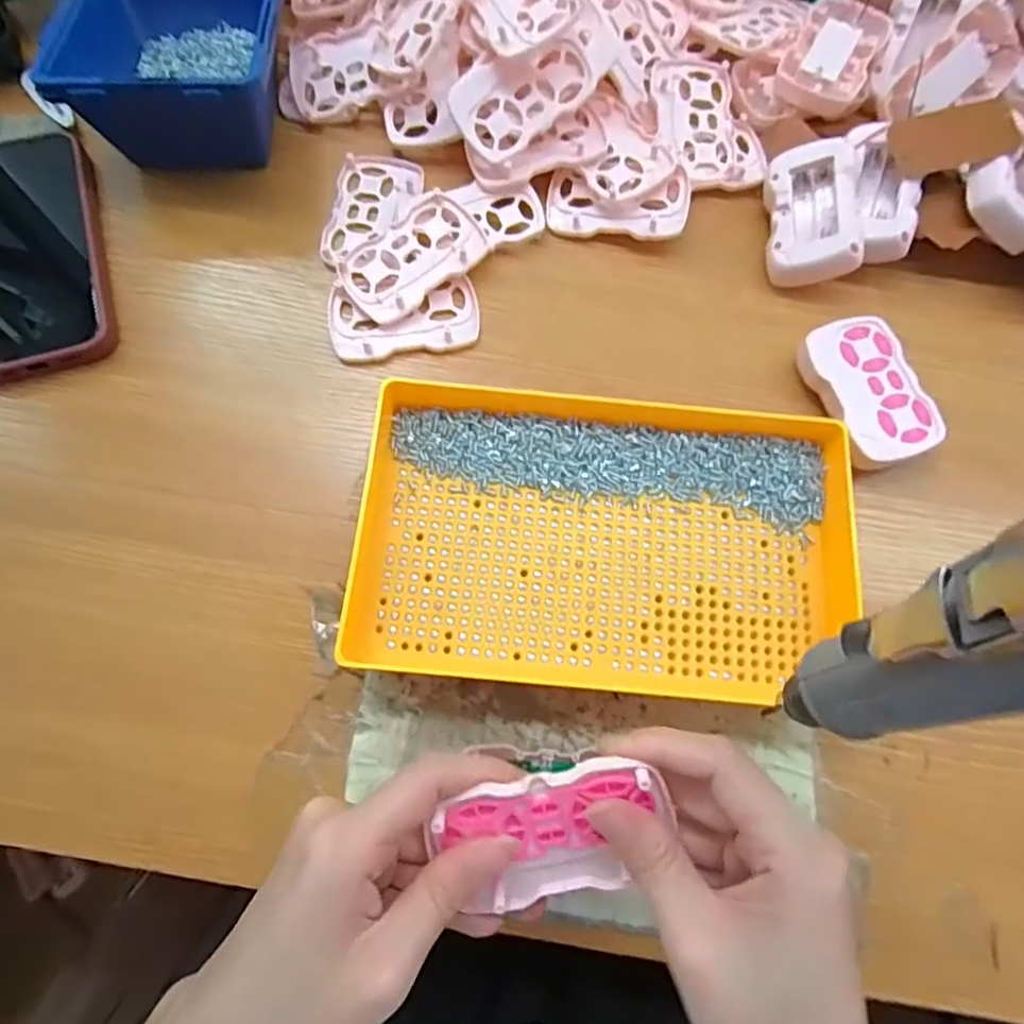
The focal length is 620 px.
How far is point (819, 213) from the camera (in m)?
0.375
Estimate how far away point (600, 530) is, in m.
0.308
